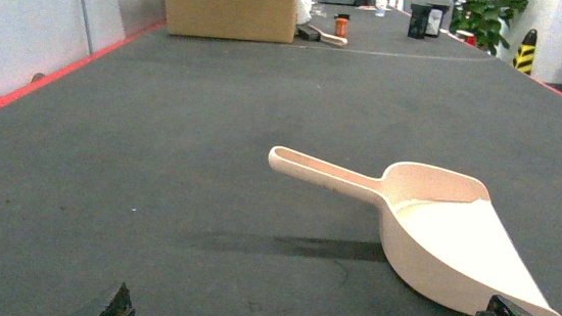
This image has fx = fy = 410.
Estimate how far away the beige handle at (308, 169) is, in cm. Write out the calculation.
Real size ~ 12.1 cm
Edges: (268, 155), (381, 194)
Apparent size = sqrt((381 - 268)**2 + (194 - 155)**2) = 120 px
Distance from the camera = focal length * real size / apparent size = 410 * 12.1 / 120 = 41.3 cm
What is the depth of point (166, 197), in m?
0.525
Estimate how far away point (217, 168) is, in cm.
60.5
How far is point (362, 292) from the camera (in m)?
0.393
